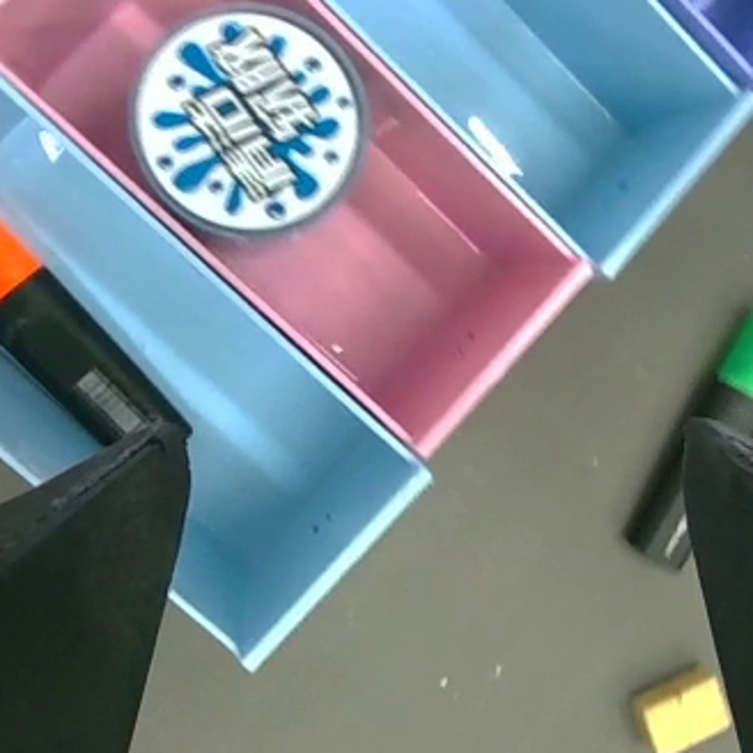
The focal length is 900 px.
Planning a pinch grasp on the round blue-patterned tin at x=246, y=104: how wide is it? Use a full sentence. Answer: The span of the round blue-patterned tin at x=246, y=104 from edge to edge is 6.2cm.
